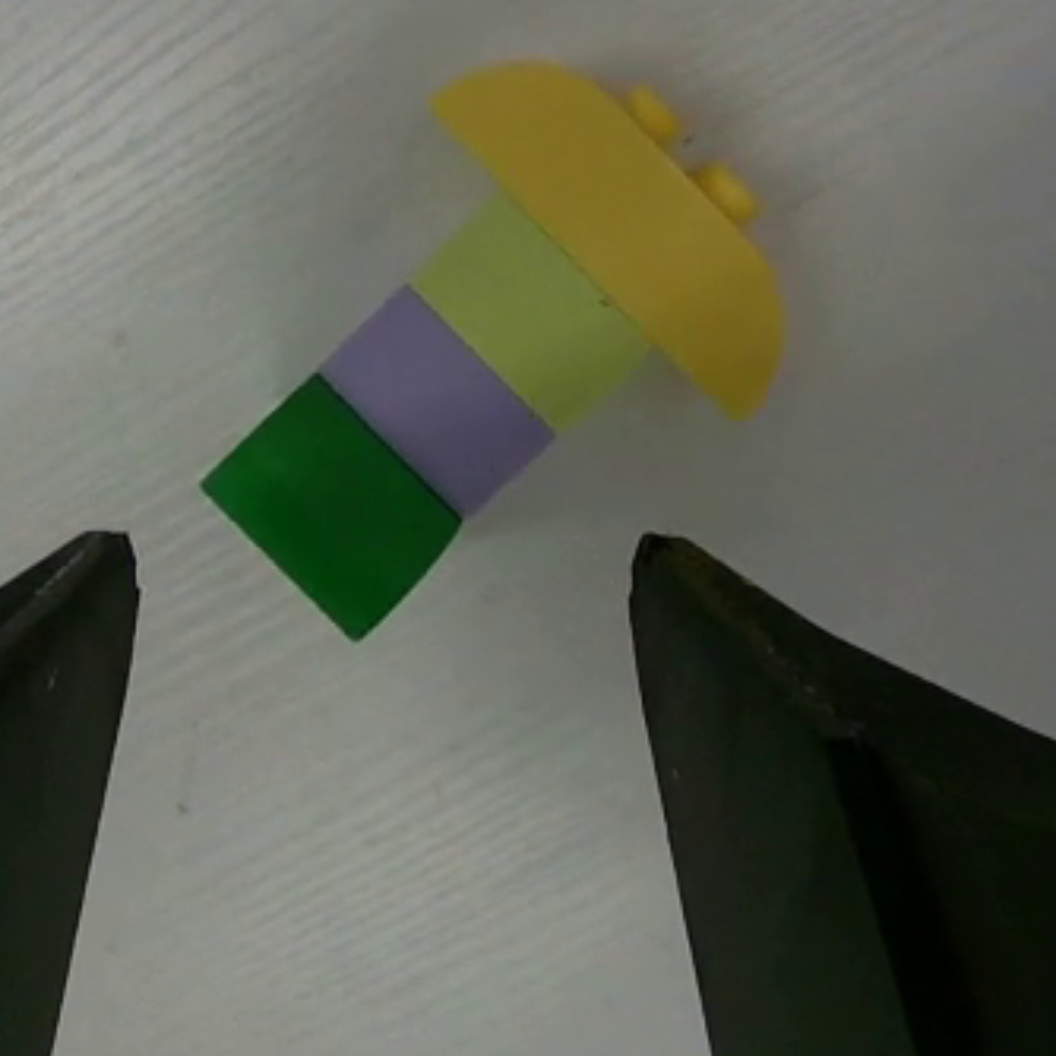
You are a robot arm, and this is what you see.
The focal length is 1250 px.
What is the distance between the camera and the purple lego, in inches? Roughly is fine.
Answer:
7
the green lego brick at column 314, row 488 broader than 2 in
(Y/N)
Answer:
N
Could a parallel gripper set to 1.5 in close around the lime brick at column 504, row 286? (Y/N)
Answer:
Y
